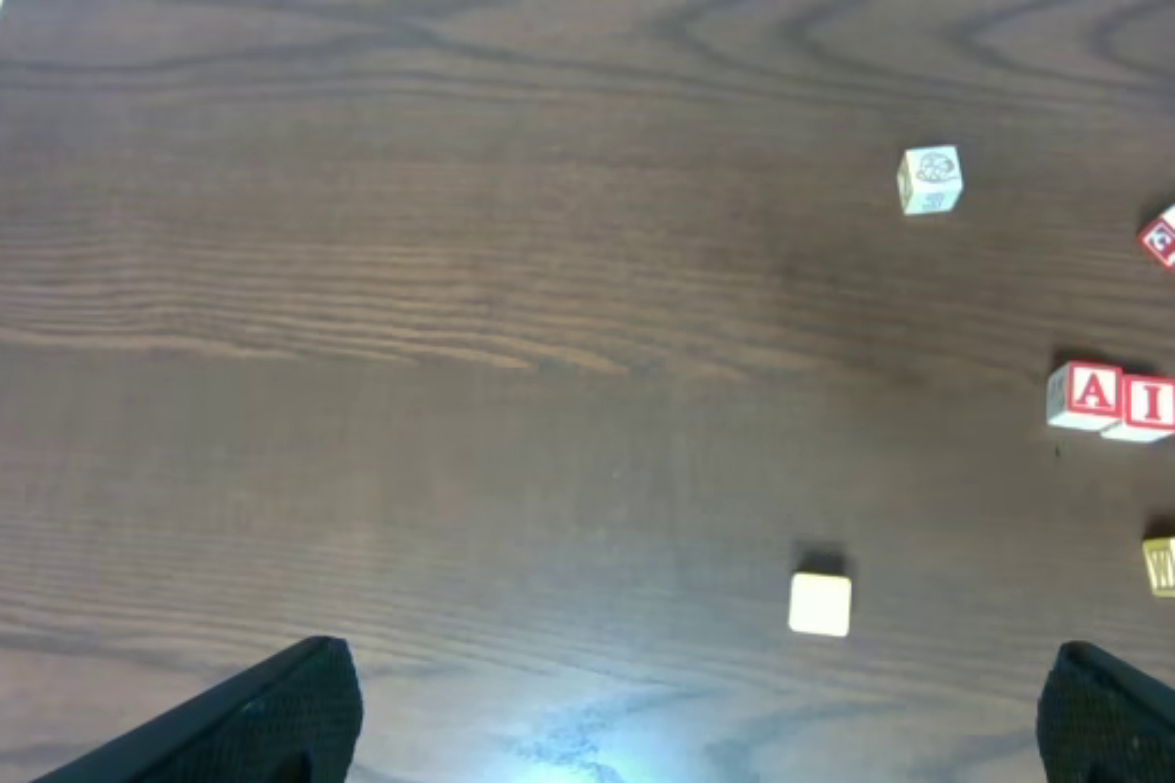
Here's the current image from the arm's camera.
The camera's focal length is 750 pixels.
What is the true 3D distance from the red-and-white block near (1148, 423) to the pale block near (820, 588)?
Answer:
About 0.199 metres
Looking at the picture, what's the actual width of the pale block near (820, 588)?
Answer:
About 0.031 metres
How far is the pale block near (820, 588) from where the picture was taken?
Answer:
About 0.394 metres
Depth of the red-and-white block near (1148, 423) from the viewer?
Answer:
About 0.400 metres
